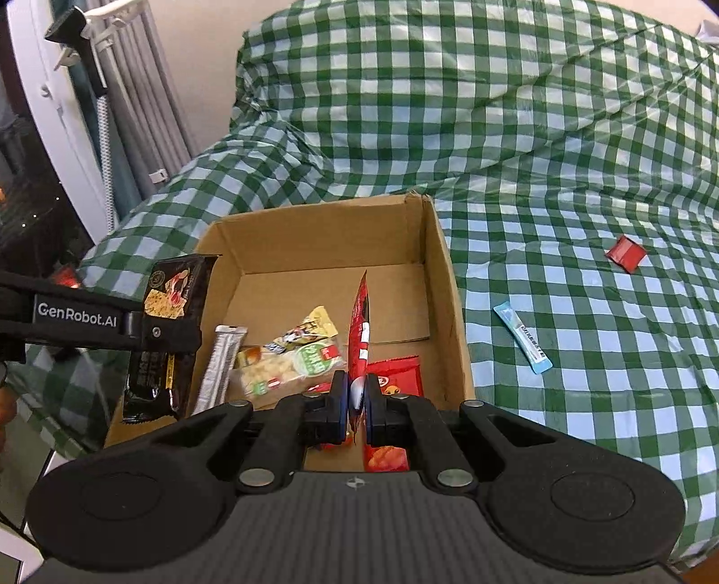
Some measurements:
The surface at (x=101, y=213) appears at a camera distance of 86 cm.
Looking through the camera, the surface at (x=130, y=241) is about 36 cm away.
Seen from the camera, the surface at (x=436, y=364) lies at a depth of 33 cm.
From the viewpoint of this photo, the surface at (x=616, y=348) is 33 cm away.
